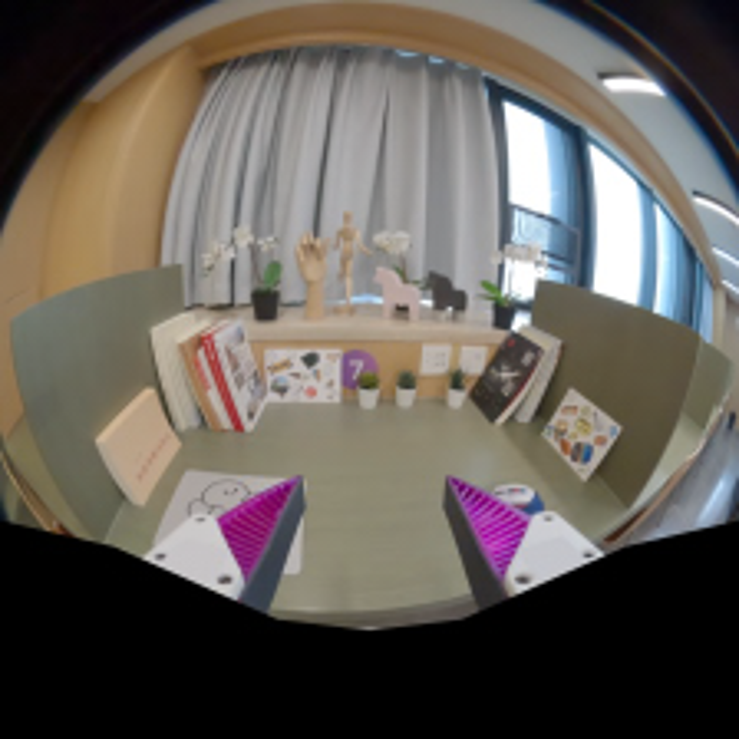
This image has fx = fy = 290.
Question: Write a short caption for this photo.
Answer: A robot gripper reaches over a tidy green desk beside a curtained window.

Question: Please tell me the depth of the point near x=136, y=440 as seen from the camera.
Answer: 0.400 m.

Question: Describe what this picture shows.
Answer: A fisheye view of a green desk with books, small potted plants and sticker sheets, a ledge of ornaments and orchids behind it, and two gripper fingers in front.

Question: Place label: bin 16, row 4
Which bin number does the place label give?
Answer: The label gives bin 16.

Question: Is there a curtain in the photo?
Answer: Yes, a grey one.

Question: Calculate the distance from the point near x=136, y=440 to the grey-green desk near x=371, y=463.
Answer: 0.483 m.

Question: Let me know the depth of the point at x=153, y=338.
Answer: 0.509 m.

